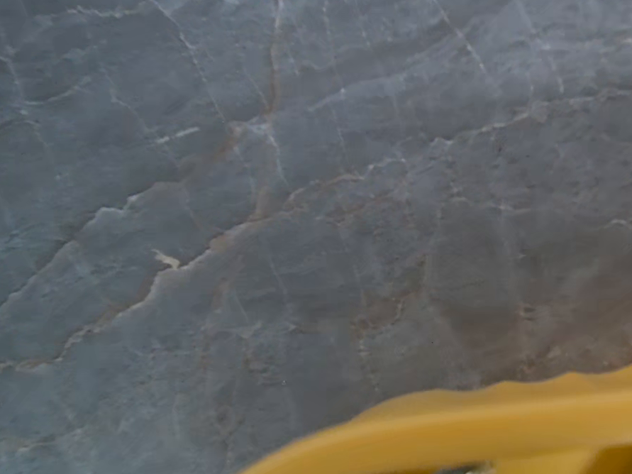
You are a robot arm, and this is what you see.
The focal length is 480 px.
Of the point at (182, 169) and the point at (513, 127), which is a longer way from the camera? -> Farther: the point at (182, 169)
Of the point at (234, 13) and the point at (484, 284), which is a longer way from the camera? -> Farther: the point at (234, 13)
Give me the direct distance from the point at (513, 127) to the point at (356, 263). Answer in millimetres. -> Estimated: 53 millimeters.
